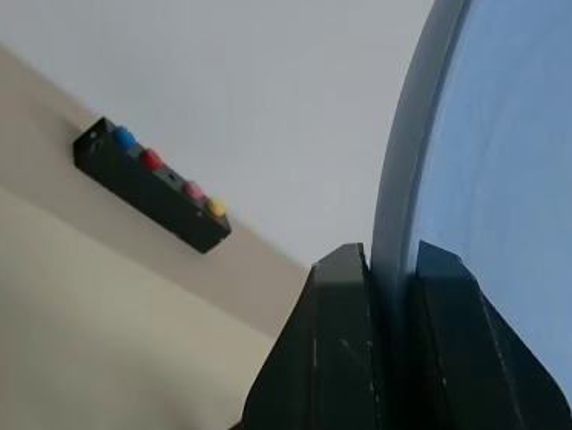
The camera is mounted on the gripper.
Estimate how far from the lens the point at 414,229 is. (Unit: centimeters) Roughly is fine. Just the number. 8
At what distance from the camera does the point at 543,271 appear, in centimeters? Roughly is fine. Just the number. 13
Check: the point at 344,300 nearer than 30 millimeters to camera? No.
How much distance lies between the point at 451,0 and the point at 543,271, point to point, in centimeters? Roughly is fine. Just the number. 7
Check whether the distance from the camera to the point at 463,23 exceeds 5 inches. No.
